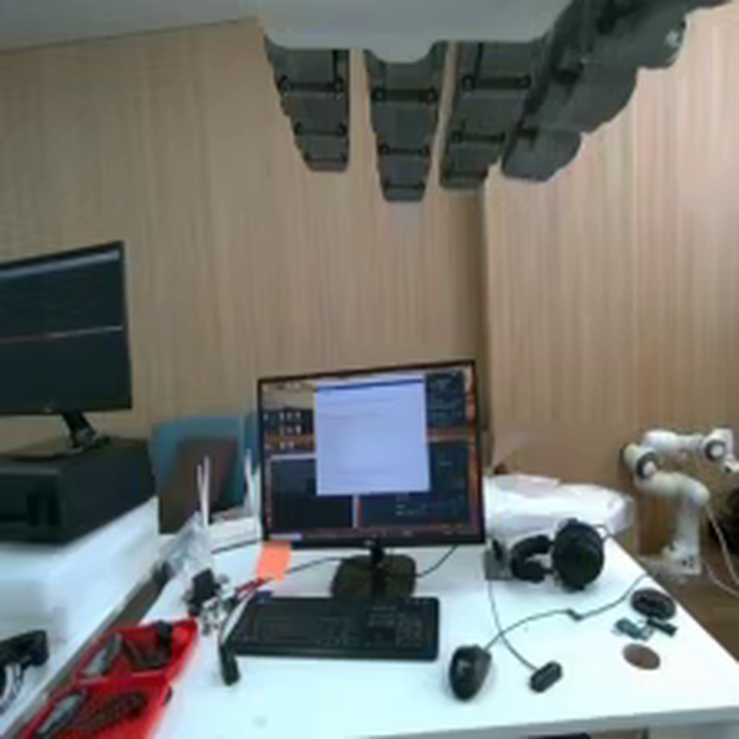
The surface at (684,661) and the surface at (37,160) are 3.41 m apart.
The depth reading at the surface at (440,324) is 2.69 m.
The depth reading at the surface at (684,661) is 0.79 m.
